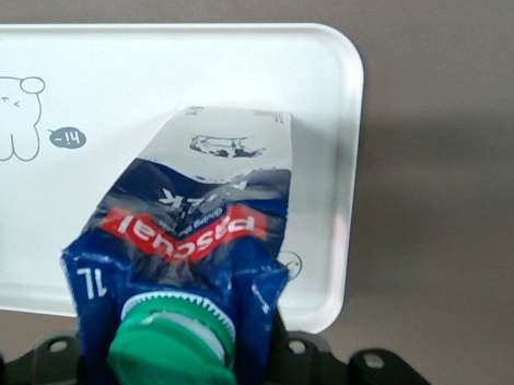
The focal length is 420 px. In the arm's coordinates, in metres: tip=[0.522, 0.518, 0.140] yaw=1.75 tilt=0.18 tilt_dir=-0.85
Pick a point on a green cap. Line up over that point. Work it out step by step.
Green cap: pixel (171, 350)
Spot straight below the gripper: (234, 202)
Gap right in the picture ~ 0.009 m, ignoring height (the point only appears left of the landing spot because of the viewpoint)
Gap up in the picture ~ 0.031 m, ignoring height (the point only appears below the landing spot because of the viewpoint)
Picture right, in the arm's axes = (cos(yaw), sin(yaw)) = (cos(1.75), sin(1.75)) = (-0.178, 0.984)
Picture up, in the arm's axes = (-sin(yaw), cos(yaw)) = (-0.984, -0.178)
Move = gap right * picture right + gap up * picture up = 0.009 * (-0.178, 0.984) + 0.031 * (-0.984, -0.178) = (-0.032, 0.003) m
New position = tip + move = (0.522, 0.518) + (-0.032, 0.003) = (0.490, 0.521) m
Length of the move = sqrt((-0.032)**2 + 0.003**2) = 0.032 m
Lined up before moving (within 0.02 m)? 0.032 >= 0.02, so no
